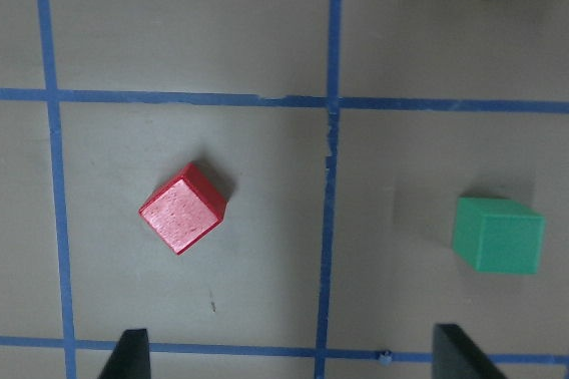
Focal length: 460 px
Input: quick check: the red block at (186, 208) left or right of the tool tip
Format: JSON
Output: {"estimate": "left"}
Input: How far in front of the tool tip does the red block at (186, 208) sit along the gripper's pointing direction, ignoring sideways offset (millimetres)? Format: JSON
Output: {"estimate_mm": 206}
